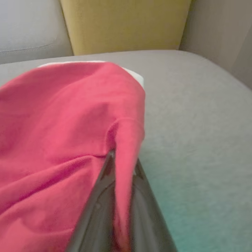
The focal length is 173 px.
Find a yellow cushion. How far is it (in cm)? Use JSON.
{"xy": [123, 24], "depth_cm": 40.7}
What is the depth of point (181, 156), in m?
0.18
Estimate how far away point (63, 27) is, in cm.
54.6
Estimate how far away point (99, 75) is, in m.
0.12
